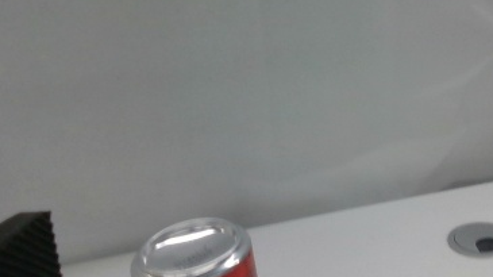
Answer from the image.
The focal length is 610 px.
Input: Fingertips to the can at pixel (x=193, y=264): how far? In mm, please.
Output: 166 mm
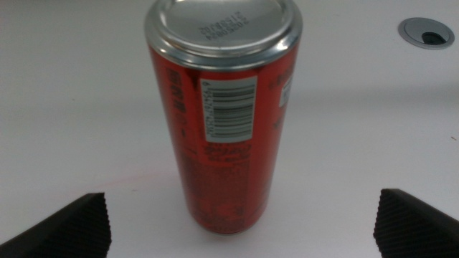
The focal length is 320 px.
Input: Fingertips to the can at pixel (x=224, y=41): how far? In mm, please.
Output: 63 mm
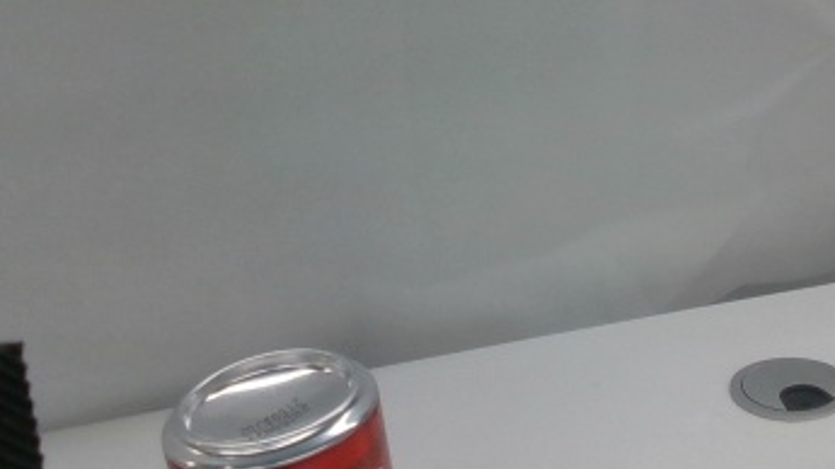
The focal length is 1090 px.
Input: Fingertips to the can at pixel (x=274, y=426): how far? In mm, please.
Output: 168 mm
